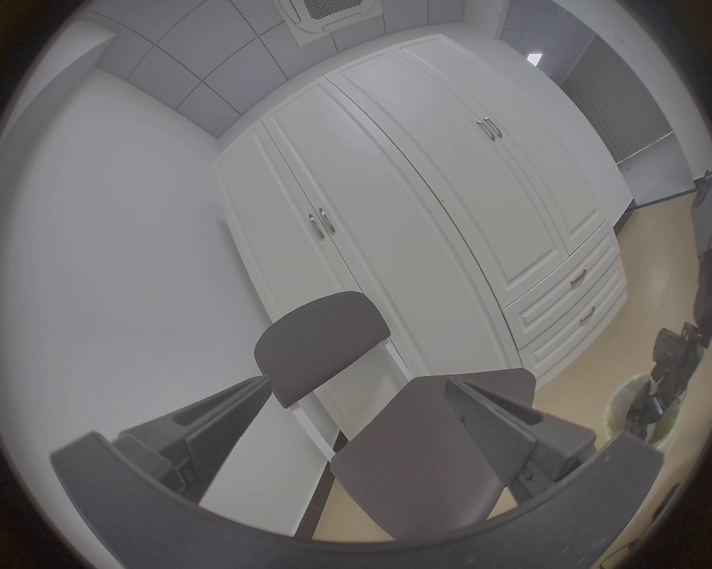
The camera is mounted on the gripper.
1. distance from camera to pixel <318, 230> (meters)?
0.695 m from the camera.
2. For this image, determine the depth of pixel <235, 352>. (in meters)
0.745 m, roughly.
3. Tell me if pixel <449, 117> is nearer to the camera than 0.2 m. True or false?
False.
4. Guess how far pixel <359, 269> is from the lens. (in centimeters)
Its depth is about 67.7 cm.
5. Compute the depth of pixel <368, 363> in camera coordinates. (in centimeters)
68.4 cm.
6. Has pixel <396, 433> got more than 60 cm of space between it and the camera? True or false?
False.
